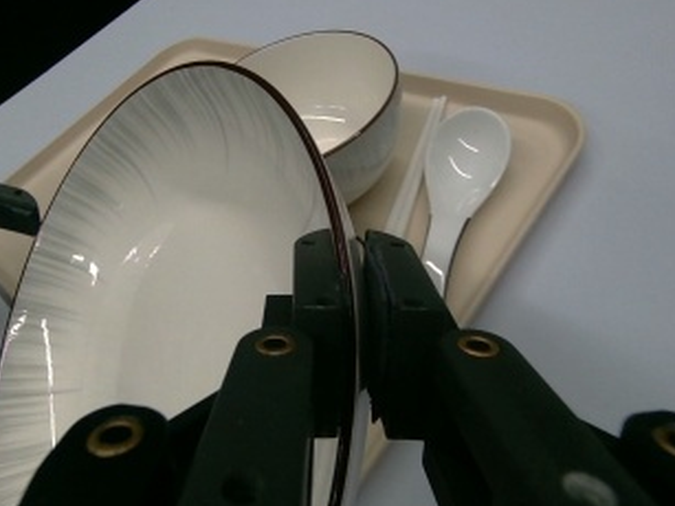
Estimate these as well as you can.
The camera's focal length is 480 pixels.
I need the actual distance from the surface at (647, 210) to the white spoon at (460, 155), not the on-screen one. Tell me briefly. Answer: Just about 3.5 inches.
Is it the case that the white spoon at (460, 155) lies farther from the camera than the surface at (122, 210)? (Y/N) Answer: Y.
What's the distance to the surface at (418, 194) from the camera position? Tell me briefly. Answer: 10.4 inches, roughly.
Tell me how far into the scene the surface at (218, 432) sits, measured from the camera. Tell me briefly. Answer: Approximately 2.1 inches.
Is the surface at (649, 328) or the surface at (541, 42) the nearer one? Tell me briefly. Answer: The surface at (649, 328), it seems.
Depth reading at the surface at (581, 295)? Tell me briefly. Answer: Approximately 8.3 inches.
Where along the depth axis is the surface at (647, 210), counting from the camera? Tell me briefly. Answer: Approximately 8.9 inches.
Give an estimate of the distance between the surface at (649, 328) and the surface at (581, 295). Tell me briefly. Answer: The distance is about 1.1 inches.
